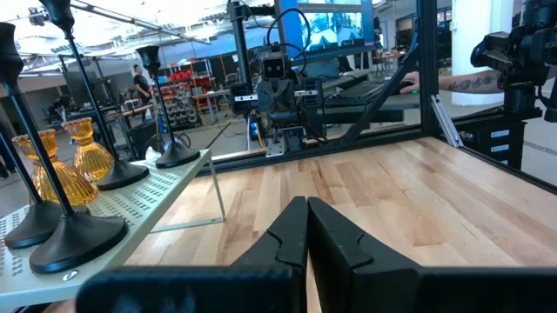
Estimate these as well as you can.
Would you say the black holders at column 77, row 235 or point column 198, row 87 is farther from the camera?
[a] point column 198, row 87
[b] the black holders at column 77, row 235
a
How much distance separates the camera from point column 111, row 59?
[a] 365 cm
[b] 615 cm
a
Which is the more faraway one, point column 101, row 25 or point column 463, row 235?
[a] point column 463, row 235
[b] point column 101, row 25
b
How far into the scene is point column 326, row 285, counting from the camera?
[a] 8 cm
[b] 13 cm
a
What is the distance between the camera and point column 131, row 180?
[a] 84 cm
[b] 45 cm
b
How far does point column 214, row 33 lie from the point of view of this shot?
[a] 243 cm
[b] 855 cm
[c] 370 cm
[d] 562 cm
c
